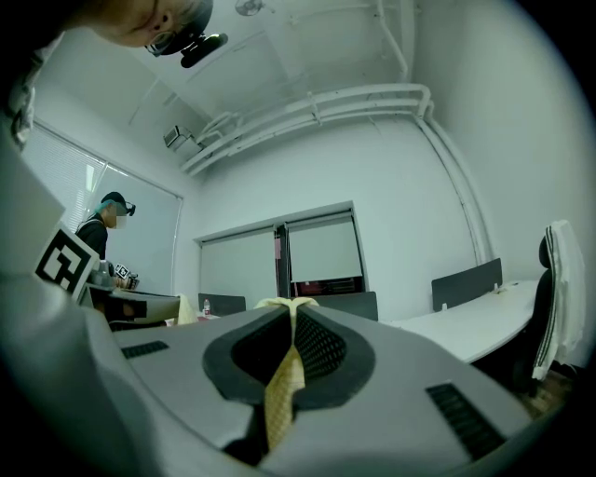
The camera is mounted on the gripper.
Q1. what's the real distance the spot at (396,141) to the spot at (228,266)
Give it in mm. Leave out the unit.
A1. 2395

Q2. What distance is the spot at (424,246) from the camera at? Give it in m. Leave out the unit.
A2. 0.883

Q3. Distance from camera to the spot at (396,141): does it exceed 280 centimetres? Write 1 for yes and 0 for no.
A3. 0

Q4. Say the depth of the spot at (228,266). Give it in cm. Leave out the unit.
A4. 162.1

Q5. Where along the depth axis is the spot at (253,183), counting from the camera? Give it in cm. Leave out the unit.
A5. 162.5

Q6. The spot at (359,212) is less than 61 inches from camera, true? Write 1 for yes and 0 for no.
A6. 1

